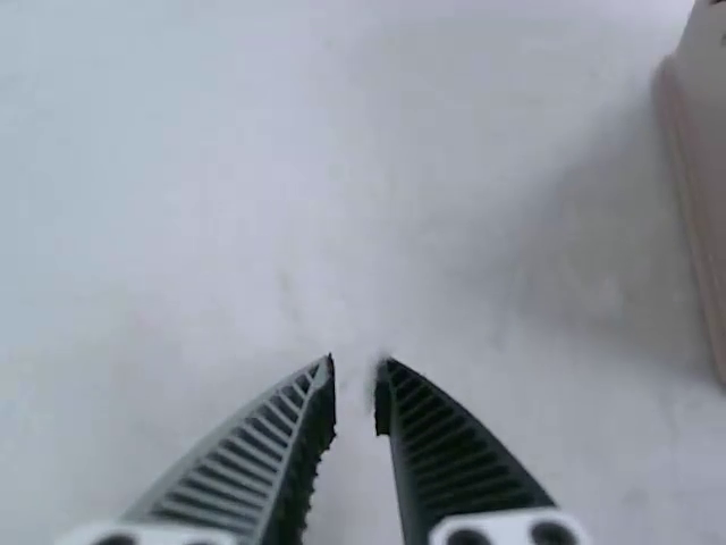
The photo places the surface at (648, 522) at a depth of 137 mm.
Along the camera's viewing axis, the surface at (717, 502) is 134 mm out.
Out of the surface at (700, 51) and the surface at (667, 33), closest to the camera is the surface at (700, 51).
From where the picture was taken, the surface at (545, 168) is about 186 mm away.
The range from the camera to the surface at (361, 367) is 172 mm.
